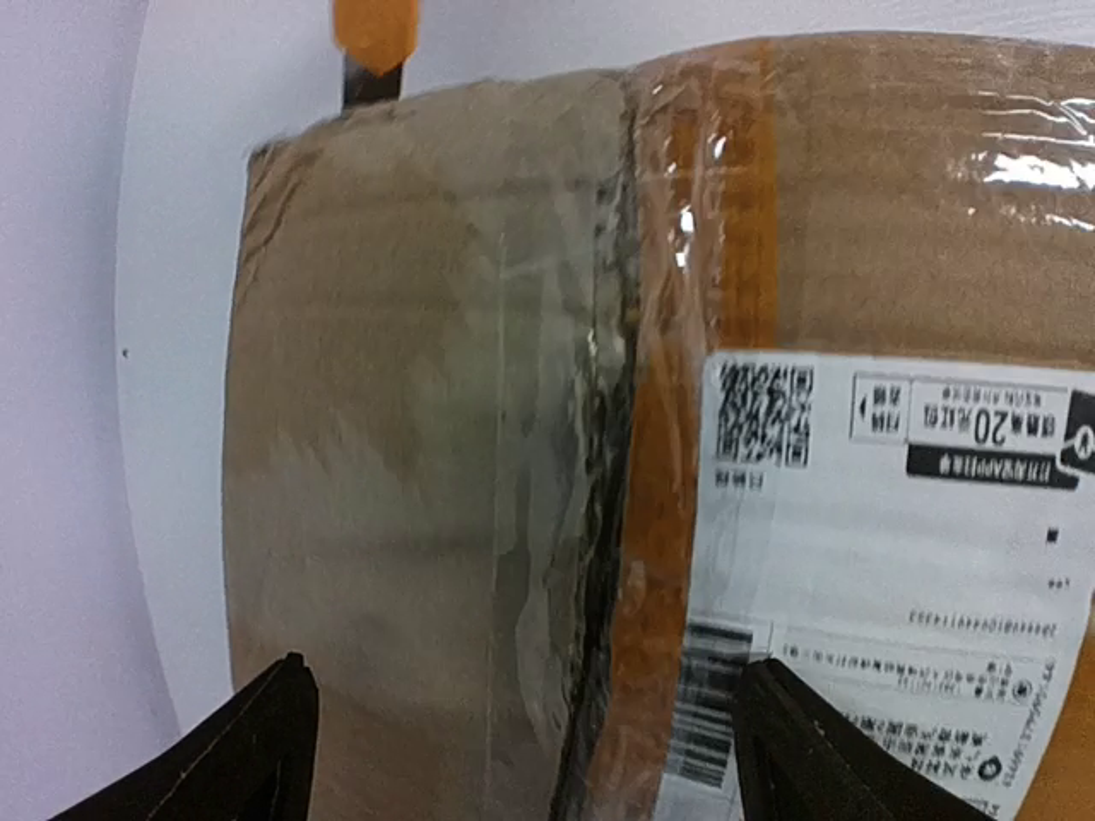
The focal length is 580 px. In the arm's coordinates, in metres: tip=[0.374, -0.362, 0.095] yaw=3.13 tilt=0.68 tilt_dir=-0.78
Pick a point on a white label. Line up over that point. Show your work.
White label: pixel (888, 565)
Where the gripper would land: (568, 670)
Offset right in the image: about 0.058 m
Offset up in the image: about 0.026 m
Image right, in the arm's axes = (cos(yaw), sin(yaw)) = (cos(3.13), sin(3.13)) = (-1.000, 0.012)
Image up, in the arm's axes = (-sin(yaw), cos(yaw)) = (-0.012, -1.000)
Move = offset right * image right + offset up * image up = 0.058 * (-1.000, 0.012) + 0.026 * (-0.012, -1.000) = (-0.058, -0.025) m
New position = tip + move = (0.374, -0.362) + (-0.058, -0.025) = (0.316, -0.387) m
Distance to move = sqrt((-0.058)^2 + (-0.025)^2) = 0.063 m
Lined up to begin with (within 0.02 m)? 0.063 >= 0.02, so no
